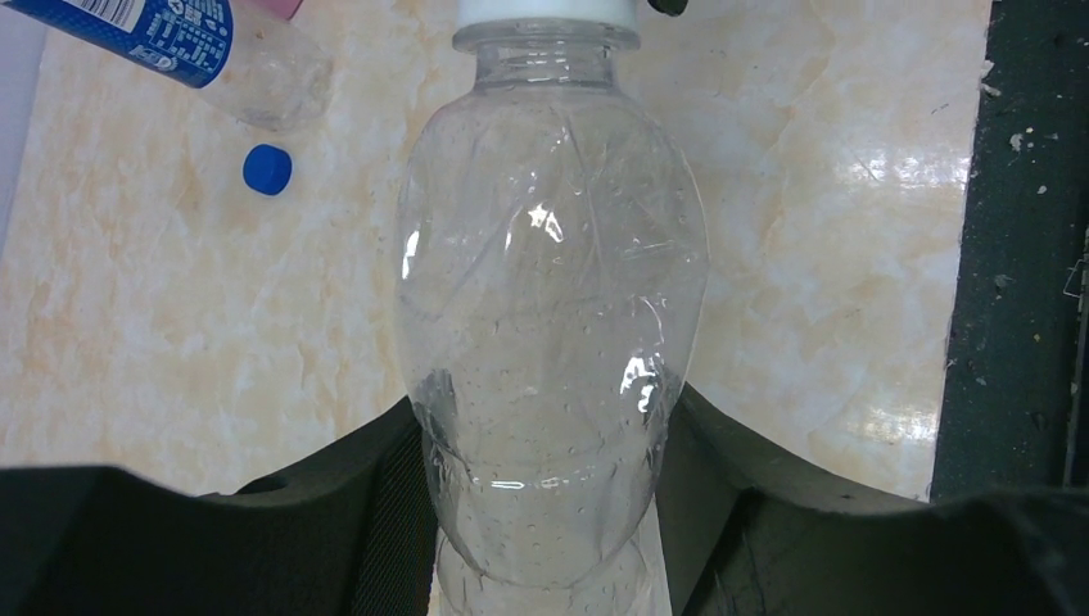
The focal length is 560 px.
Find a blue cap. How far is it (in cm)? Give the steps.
Pixel: (266, 170)
Opposite edges: (244, 162), (289, 177)
Size in the image = √((289 - 244)² + (177 - 162)²) = 47 px
Actual size ≈ 3.0 cm
Depth = focal length × actual size / size in the image = 560 × 3.0 / 47 = 35.7 cm
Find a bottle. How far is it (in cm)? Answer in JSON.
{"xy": [554, 262], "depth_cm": 9.0}
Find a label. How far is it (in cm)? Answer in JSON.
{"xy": [171, 35], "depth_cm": 25.5}
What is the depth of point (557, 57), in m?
0.086
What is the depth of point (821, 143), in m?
0.218
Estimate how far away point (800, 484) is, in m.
0.076
